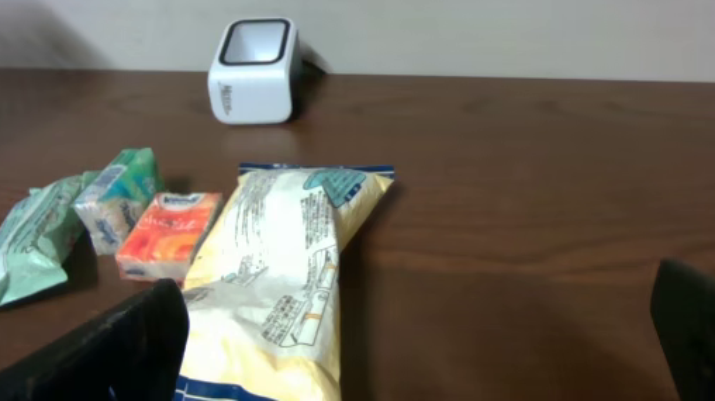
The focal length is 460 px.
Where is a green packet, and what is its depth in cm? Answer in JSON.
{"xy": [16, 269], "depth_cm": 29.1}
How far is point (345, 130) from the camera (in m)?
0.495
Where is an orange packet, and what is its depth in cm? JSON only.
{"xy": [154, 253], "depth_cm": 30.3}
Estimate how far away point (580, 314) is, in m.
0.287
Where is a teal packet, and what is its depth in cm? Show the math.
Location: (113, 201)
Edge pixels: (89, 232), (155, 161)
Span in the image = sqrt((155 - 89)^2 + (232 - 161)^2) = 97 px
Actual span ≈ 7.0 cm
Distance = focal length * actual span / span in the image = 460 * 7.0 / 97 = 33.2 cm
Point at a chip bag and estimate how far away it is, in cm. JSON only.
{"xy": [261, 283], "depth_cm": 26.2}
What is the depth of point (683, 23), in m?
0.548
